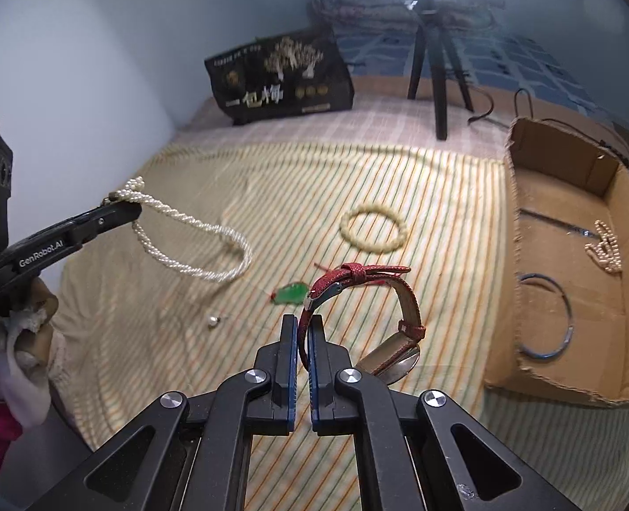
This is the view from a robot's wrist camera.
Question: In this image, is the red watch at pixel (365, 295) over 10cm away from the camera?
Answer: Yes

Question: In this image, is the black bag at pixel (281, 78) over 23cm away from the camera?
Answer: Yes

Question: In this image, is the spot at pixel (89, 119) over 80cm away from the camera?
Answer: No

Question: In this image, is the green pendant at pixel (292, 293) over 50cm away from the camera?
Answer: No

Question: In this image, is the single loose pearl at pixel (213, 322) over 50cm away from the camera?
Answer: No

Question: In this image, is the spot at pixel (446, 191) over 58cm away from the camera?
Answer: No

Question: Which is more close to camera, the spot at pixel (497, 80) or the spot at pixel (383, 253)?
Answer: The spot at pixel (383, 253)

Question: From where the camera is, is the tripod at pixel (436, 56) the more distant one compared to the spot at pixel (422, 463)?
Answer: Yes

